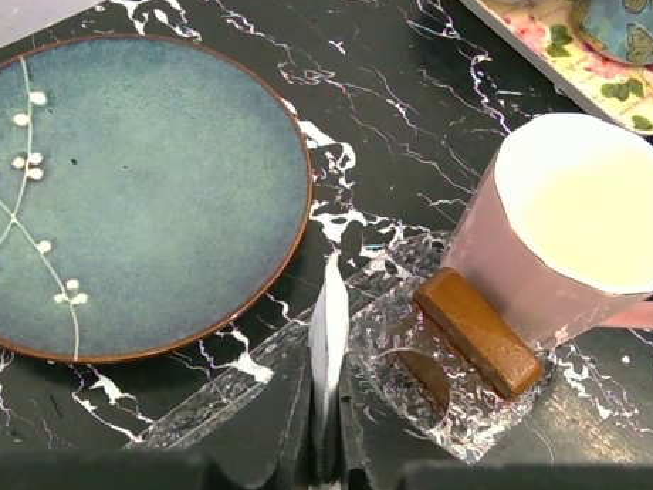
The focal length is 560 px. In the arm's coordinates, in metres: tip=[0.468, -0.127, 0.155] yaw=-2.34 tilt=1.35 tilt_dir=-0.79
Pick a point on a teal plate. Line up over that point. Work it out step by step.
Teal plate: at (107, 196)
Spot straight below the gripper: (324, 366)
Offset right in the image ≈ -0.115 m
Offset up in the image ≈ 0.142 m
Image right, in the arm's axes = (cos(yaw), sin(yaw)) = (cos(-2.34), sin(-2.34)) = (-0.696, -0.718)
Image up, in the arm's axes = (-sin(yaw), cos(yaw)) = (0.718, -0.696)
Move = offset right × image right + offset up × image up = -0.115 × (-0.696, -0.718) + 0.142 × (0.718, -0.696) = (0.182, -0.016) m
Target = tip + move = (0.468, -0.127) + (0.182, -0.016) = (0.650, -0.143) m
Distance to move = √(0.182² + (-0.016)²) = 0.183 m
Already lined up (within 0.02 m)? 0.183 ≥ 0.02, so no
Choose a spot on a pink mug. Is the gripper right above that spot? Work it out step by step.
Pink mug: at (579, 225)
Spot straight below the gripper: (324, 366)
Offset right in the image ≈ 0.099 m
Offset up in the image ≈ 0.069 m
Image right, in the arm's axes = (cos(yaw), sin(yaw)) = (cos(-2.34), sin(-2.34)) = (-0.696, -0.718)
Image up, in the arm's axes = (-sin(yaw), cos(yaw)) = (0.718, -0.696)
Move = offset right × image right + offset up × image up = 0.099 × (-0.696, -0.718) + 0.069 × (0.718, -0.696) = (-0.019, -0.119) m
Target = tip + move = (0.468, -0.127) + (-0.019, -0.119) = (0.449, -0.246) m
Distance to move = √((-0.019)² + (-0.119)²) = 0.121 m
Lined up (within 0.02 m)? 0.121 ≥ 0.02, so no
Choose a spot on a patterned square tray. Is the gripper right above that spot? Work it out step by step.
Patterned square tray: at (643, 98)
Spot straight below the gripper: (324, 366)
Offset right in the image ≈ 0.245 m
Offset up in the image ≈ 0.266 m
Image right, in the arm's axes = (cos(yaw), sin(yaw)) = (cos(-2.34), sin(-2.34)) = (-0.696, -0.718)
Image up, in the arm's axes = (-sin(yaw), cos(yaw)) = (0.718, -0.696)
Move = offset right × image right + offset up × image up = 0.245 × (-0.696, -0.718) + 0.266 × (0.718, -0.696) = (0.020, -0.361) m
Target = tip + move = (0.468, -0.127) + (0.020, -0.361) = (0.488, -0.488) m
Distance to move = √(0.020² + (-0.361)²) = 0.362 m
Lined up (within 0.02 m)? 0.362 ≥ 0.02, so no
